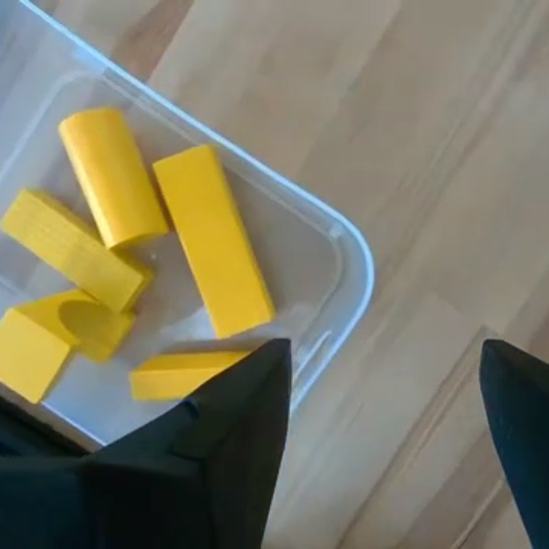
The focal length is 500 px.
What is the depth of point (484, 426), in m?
0.263
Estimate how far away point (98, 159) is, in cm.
22.4
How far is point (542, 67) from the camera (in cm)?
24.6
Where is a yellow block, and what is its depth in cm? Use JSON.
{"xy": [191, 182], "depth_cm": 23.5}
